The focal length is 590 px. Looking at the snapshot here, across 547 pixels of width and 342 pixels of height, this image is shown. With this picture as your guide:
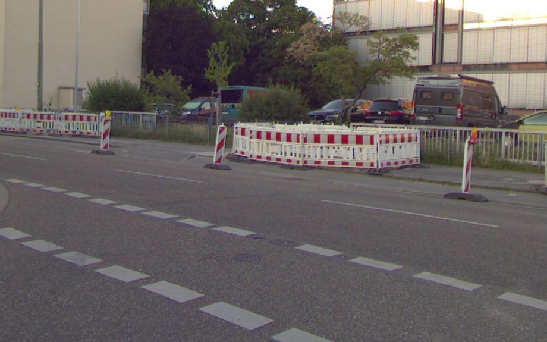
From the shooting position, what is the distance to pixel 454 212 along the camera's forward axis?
8.92 meters

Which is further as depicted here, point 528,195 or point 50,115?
point 50,115

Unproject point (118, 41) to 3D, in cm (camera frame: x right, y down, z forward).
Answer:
(-1275, -1016, 4619)

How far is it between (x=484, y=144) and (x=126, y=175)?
39.2 feet

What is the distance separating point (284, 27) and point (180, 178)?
47.2 metres

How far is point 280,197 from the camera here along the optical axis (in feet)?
30.8

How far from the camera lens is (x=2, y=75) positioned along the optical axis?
3868 cm

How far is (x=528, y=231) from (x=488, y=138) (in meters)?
11.4

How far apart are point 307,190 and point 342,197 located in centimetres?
90

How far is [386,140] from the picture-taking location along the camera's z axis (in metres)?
16.9

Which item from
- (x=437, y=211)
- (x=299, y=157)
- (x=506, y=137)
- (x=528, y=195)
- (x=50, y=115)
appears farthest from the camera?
(x=50, y=115)

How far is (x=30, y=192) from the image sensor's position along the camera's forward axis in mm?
8291

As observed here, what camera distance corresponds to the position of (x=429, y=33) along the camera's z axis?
5789cm

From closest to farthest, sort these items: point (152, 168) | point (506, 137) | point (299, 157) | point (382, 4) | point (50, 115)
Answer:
1. point (152, 168)
2. point (299, 157)
3. point (506, 137)
4. point (50, 115)
5. point (382, 4)

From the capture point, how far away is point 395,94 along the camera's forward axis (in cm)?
6020

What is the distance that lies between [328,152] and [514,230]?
9.25m

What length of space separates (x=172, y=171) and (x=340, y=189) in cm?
368

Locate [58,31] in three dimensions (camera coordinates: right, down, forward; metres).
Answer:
(-16.10, -9.96, 41.70)

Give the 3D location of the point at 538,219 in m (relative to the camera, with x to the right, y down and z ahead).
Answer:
(3.72, 0.64, 8.90)

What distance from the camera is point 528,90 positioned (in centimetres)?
5268

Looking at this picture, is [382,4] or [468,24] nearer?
[468,24]

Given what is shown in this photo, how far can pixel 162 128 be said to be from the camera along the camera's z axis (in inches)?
1037

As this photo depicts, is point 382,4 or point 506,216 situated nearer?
point 506,216
